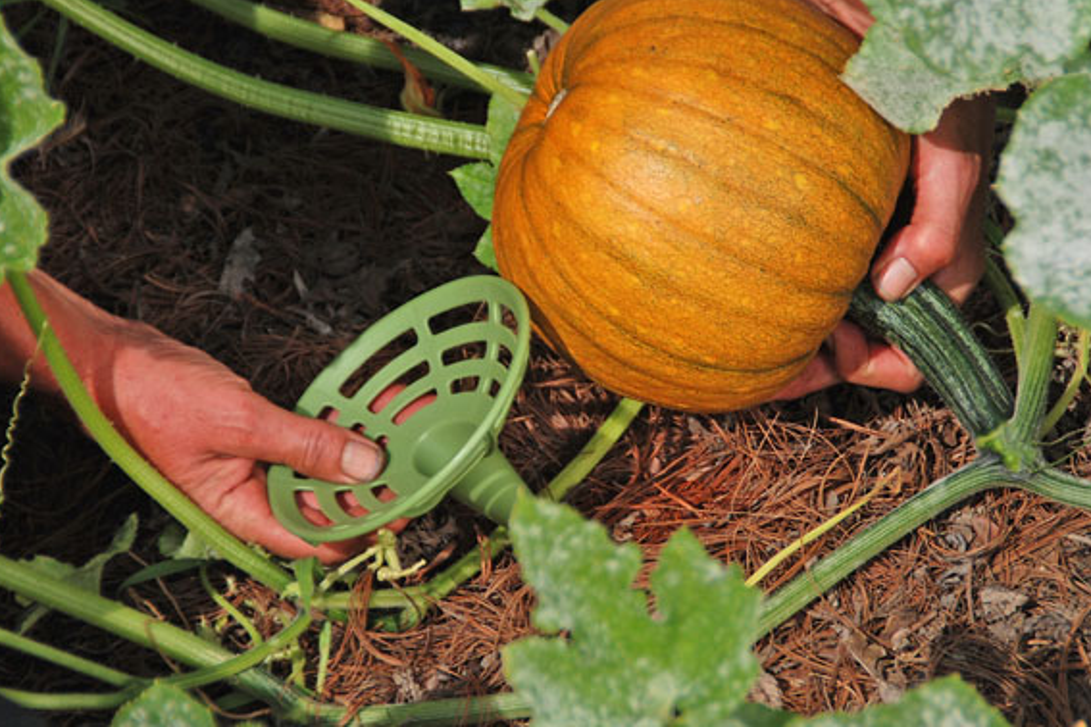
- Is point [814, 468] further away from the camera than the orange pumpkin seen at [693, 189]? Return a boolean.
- true
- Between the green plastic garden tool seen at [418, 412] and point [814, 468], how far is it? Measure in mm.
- about 204 millimeters
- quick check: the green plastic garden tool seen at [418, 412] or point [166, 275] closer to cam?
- the green plastic garden tool seen at [418, 412]
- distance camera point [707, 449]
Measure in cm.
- about 84.5 centimeters
